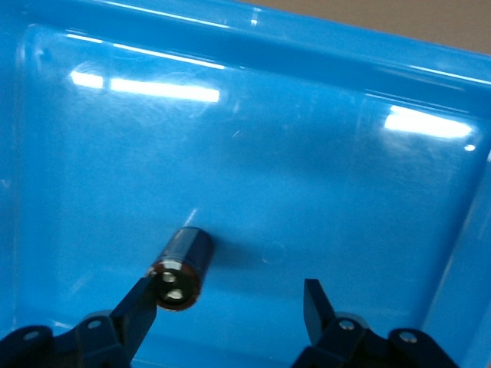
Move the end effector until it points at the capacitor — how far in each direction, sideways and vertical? left by 24 mm / up by 23 mm
